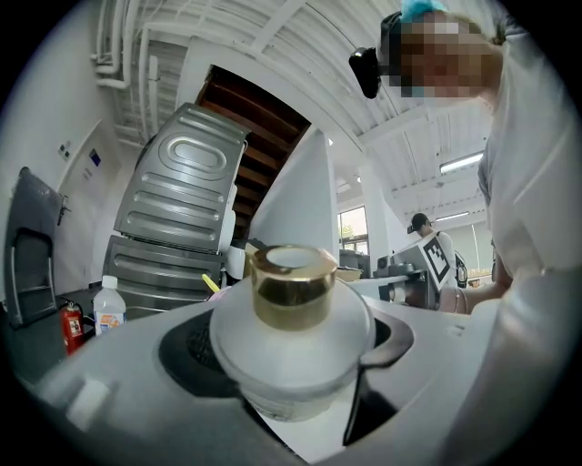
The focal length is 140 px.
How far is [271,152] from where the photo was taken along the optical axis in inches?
65.82

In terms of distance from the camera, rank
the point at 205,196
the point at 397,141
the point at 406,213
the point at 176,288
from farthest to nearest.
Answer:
the point at 406,213, the point at 397,141, the point at 205,196, the point at 176,288

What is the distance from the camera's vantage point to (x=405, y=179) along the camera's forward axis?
239.4cm

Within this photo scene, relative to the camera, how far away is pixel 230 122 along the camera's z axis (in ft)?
2.340

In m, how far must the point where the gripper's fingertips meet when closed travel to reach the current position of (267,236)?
1.864

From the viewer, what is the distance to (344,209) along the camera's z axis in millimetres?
3567

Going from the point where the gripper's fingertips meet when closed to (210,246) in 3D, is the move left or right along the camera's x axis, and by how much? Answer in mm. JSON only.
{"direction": "left", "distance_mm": 371}

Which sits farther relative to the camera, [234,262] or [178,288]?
[234,262]

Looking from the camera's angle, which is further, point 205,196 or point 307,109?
point 307,109

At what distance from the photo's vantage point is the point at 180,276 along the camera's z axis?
46.4 cm

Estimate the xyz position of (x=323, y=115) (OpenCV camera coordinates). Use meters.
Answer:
(0.359, -1.271, 1.212)

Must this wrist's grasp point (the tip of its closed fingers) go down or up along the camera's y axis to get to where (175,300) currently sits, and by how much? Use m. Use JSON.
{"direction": "down", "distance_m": 0.232}

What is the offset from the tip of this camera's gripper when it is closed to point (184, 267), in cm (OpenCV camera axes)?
(-45.3, 9.7, 37.2)

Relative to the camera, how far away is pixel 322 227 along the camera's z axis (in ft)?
3.954

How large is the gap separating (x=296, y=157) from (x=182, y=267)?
1840 millimetres

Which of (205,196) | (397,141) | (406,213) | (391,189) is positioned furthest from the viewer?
(406,213)

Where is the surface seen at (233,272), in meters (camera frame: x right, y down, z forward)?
(-0.523, 0.378, 1.174)

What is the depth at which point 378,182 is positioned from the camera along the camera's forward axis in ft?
5.530

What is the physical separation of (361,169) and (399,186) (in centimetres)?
168.3

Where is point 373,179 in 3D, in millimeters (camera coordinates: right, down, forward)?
(1183, -738, 1718)

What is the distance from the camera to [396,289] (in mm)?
128

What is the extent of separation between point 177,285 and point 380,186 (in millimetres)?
2318

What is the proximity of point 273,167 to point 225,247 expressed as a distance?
1450mm

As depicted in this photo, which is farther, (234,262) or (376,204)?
(376,204)

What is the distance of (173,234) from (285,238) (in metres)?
1.221

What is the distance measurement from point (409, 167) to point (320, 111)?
2.147m

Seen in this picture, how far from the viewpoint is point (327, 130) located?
4.613ft
